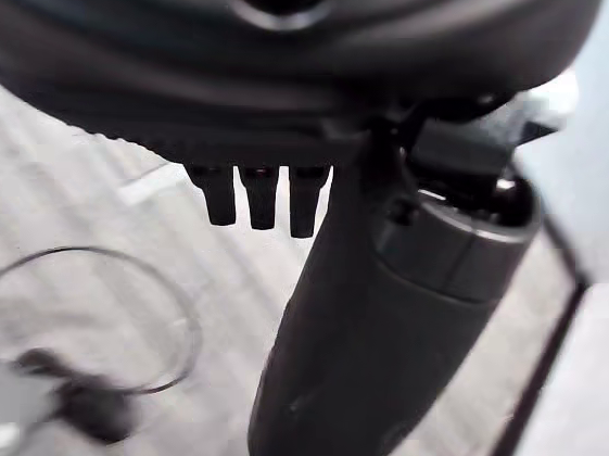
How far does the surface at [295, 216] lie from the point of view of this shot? 138 mm.
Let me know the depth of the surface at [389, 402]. 77 mm.
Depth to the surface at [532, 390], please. 927 mm.
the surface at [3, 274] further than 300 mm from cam Yes.
